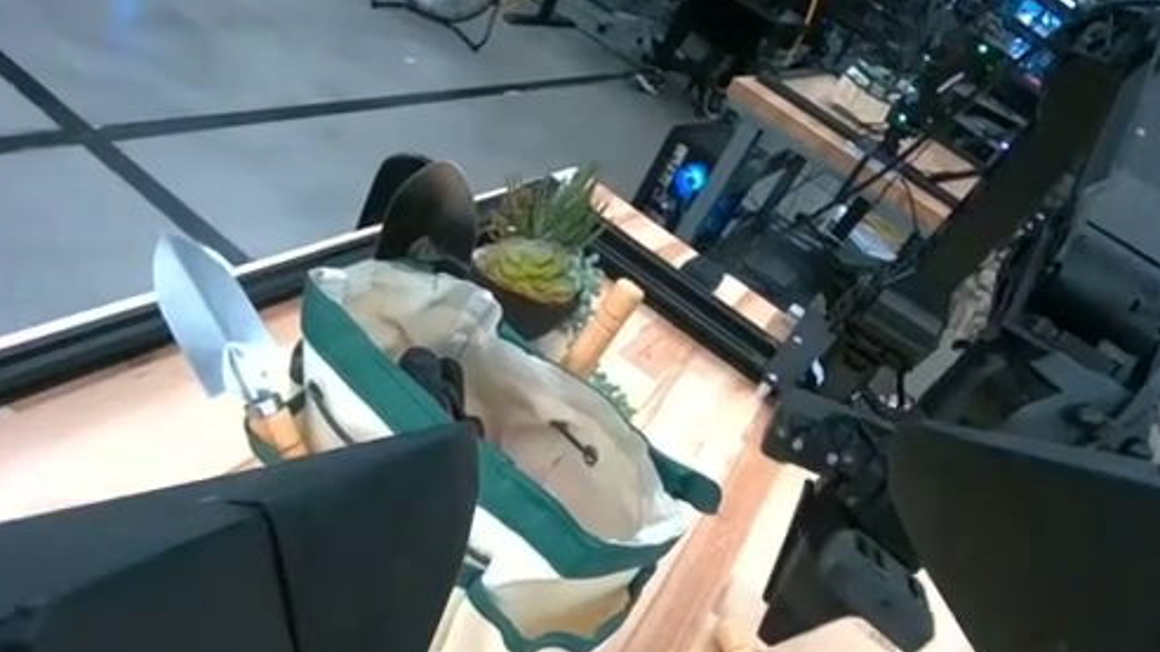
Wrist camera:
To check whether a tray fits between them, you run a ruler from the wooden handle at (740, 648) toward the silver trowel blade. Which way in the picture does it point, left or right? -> left
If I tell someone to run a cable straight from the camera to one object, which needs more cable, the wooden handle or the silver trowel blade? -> the wooden handle
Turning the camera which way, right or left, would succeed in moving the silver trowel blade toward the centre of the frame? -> left
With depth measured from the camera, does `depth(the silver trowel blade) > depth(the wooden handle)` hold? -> no
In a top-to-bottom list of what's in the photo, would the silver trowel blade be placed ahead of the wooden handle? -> yes
